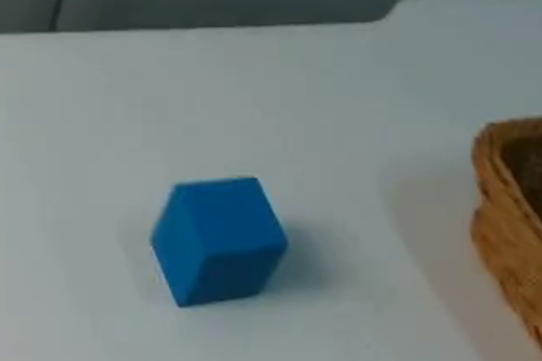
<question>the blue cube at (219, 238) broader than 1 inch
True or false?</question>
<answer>True.</answer>
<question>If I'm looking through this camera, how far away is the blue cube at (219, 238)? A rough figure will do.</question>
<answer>54 centimetres.</answer>
